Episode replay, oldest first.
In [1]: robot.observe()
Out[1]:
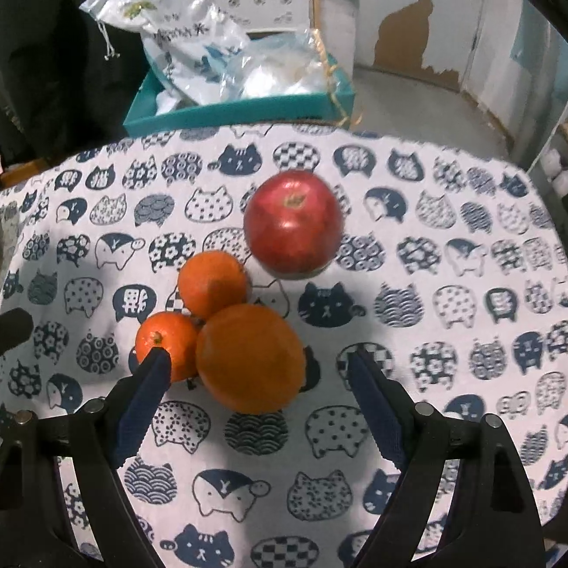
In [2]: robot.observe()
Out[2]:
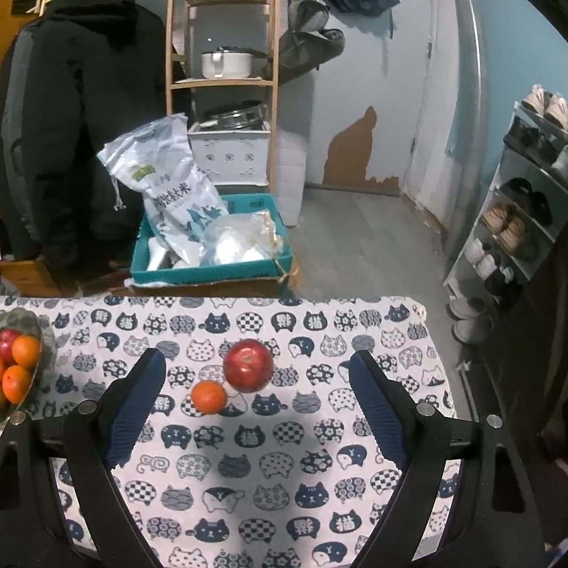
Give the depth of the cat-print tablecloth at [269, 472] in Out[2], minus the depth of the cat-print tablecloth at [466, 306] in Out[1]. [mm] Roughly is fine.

105 millimeters

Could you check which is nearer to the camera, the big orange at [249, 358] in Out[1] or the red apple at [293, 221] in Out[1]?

The big orange

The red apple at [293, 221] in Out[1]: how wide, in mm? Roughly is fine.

About 64 millimeters

